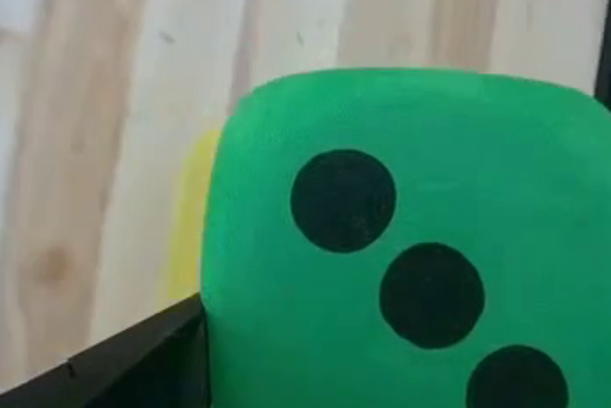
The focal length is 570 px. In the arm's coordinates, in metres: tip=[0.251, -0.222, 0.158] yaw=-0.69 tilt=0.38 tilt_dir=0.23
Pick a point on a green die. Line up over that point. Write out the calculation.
Green die: at (429, 254)
Going straight down, the gripper lands at: (422, 311)
Gap right in the picture ≈ -0.004 m
Gap up in the picture ≈ 0.013 m
Picture right, in the arm's axes = (cos(yaw), sin(yaw)) = (cos(-0.69), sin(-0.69)) = (0.771, -0.637)
Picture up, in the arm's axes = (-sin(yaw), cos(yaw)) = (0.637, 0.771)
Move = gap right * picture right + gap up * picture up = -0.004 * (0.771, -0.637) + 0.013 * (0.637, 0.771) = (0.005, 0.013) m
New position = tip + move = (0.251, -0.222) + (0.005, 0.013) = (0.256, -0.209) m
Length of the move = sqrt(0.005^2 + 0.013^2) = 0.014 m
Lined up already (within 0.02 m)? 0.014 < 0.02, so yes
